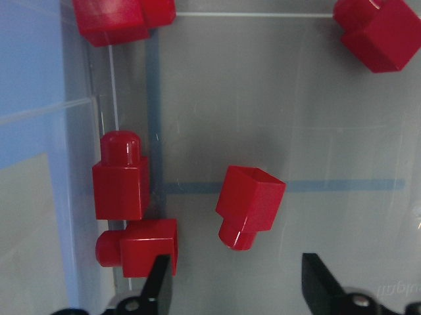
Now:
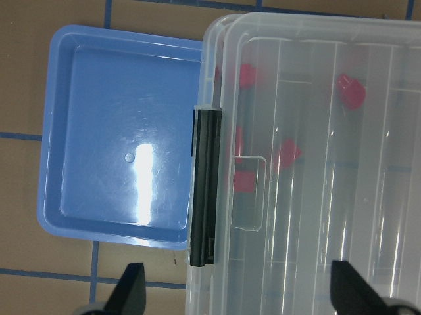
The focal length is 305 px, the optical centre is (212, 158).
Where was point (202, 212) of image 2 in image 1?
out of view
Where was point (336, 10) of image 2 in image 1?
out of view
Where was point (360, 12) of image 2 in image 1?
out of view
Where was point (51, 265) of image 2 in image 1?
out of view
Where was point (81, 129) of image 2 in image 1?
out of view
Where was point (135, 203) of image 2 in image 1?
out of view
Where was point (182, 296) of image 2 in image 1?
out of view
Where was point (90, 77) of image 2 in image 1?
out of view
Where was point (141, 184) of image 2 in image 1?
out of view
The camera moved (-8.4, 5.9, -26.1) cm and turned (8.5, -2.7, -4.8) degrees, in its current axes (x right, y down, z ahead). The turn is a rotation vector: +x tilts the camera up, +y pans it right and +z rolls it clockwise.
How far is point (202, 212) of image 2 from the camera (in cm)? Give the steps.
Match in image 1: out of view, so can't triangulate
Depth ≈ 32.2 cm
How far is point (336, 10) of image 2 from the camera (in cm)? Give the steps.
Match in image 1: out of view, so can't triangulate
Depth ≈ 47.8 cm
